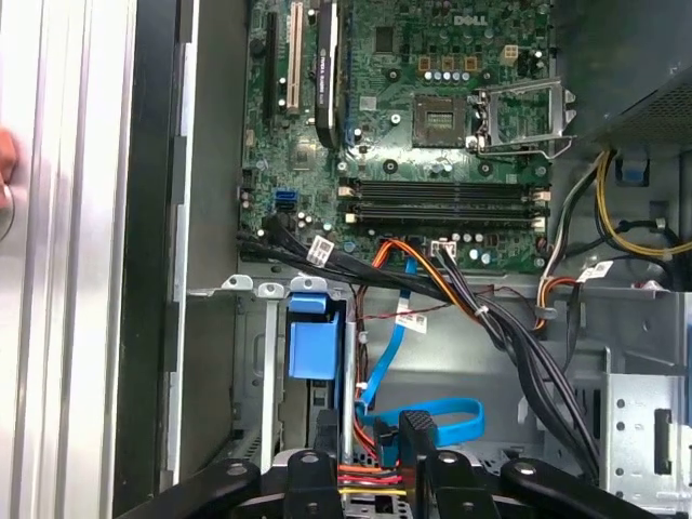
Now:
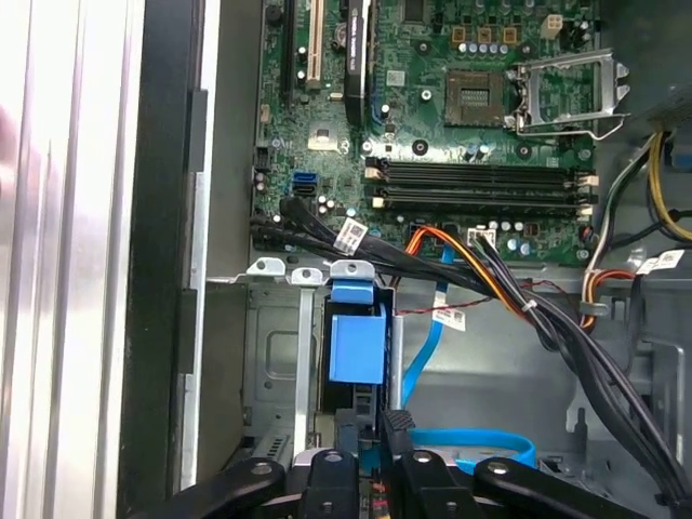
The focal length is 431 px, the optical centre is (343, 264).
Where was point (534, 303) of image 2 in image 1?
[486, 308]
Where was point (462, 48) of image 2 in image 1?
[427, 75]
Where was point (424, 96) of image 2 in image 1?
[393, 120]
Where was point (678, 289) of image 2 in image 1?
[609, 296]
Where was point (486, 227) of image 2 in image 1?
[448, 239]
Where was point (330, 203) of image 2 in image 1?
[308, 219]
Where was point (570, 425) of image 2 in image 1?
[521, 417]
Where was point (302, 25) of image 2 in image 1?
[283, 56]
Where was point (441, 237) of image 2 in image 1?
[405, 249]
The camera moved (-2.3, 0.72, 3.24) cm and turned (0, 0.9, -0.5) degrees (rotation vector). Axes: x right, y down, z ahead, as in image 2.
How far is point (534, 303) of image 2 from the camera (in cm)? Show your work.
In image 1: (486, 308)
Lens distortion: small
Corrected for the turn = (486, 308) rotated by (0, -0.9, 0.5) degrees = (478, 309)
Disparity in x = 478 - 534 = -56 px
Pixels from centre = 478 - 343 = 135 px
Depth = (focal length × move right - pixels from centre × move ahead) / disparity = (431 × (-2.3) - 135 × 3.24) / (-56) = (-991.3 - 437.4) / (-56) = -1428.7 / (-56) = 25.5 cm
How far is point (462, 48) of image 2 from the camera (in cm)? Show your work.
In image 1: (427, 75)
Lens distortion: small
Corrected for the turn = (427, 75) rotated by (0, -0.9, 0.5) degrees = (422, 76)
Disparity in x = 422 - 462 = -40 px
Pixels from centre = 422 - 343 = 79 px
Depth = (focal length × move right - pixels from centre × move ahead) / disparity = (431 × (-2.3) - 79 × 3.24) / (-40) = (-991.3 - 255.96) / (-40) = -1247.26 / (-40) = 31.2 cm
